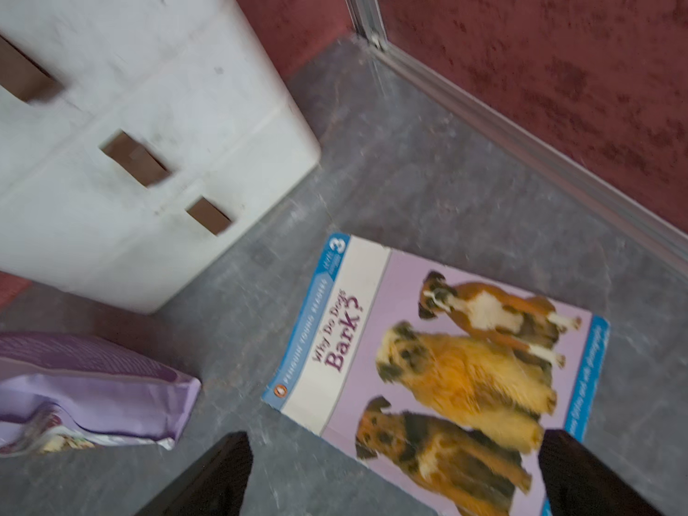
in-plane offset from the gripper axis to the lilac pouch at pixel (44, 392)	8.5 inches left / 2.4 inches down.
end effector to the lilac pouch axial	3.0 inches.
